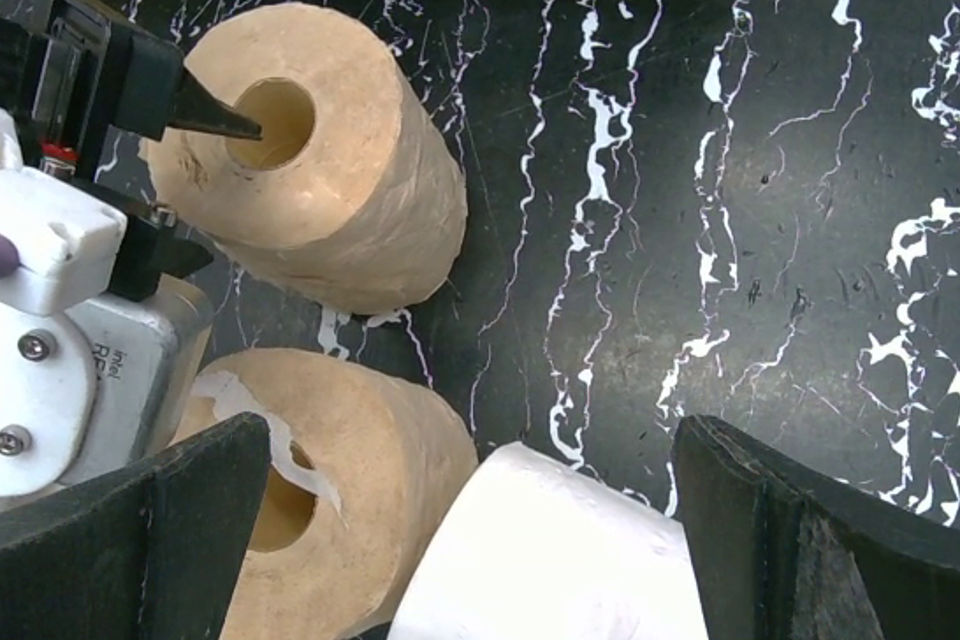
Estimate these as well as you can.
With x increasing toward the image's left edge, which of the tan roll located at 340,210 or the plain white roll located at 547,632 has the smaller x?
the plain white roll
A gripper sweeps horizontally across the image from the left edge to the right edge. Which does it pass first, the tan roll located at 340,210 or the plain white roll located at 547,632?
the tan roll
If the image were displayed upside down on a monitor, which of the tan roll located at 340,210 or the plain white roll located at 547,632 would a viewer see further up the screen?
the plain white roll
